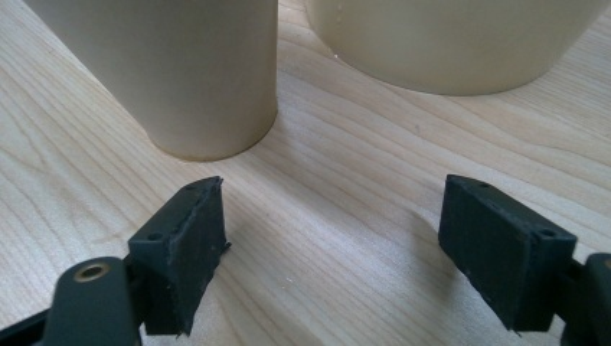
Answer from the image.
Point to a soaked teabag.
not in the image
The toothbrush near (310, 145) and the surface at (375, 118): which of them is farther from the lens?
no toothbrush in view
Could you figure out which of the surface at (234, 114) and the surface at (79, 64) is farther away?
the surface at (79, 64)
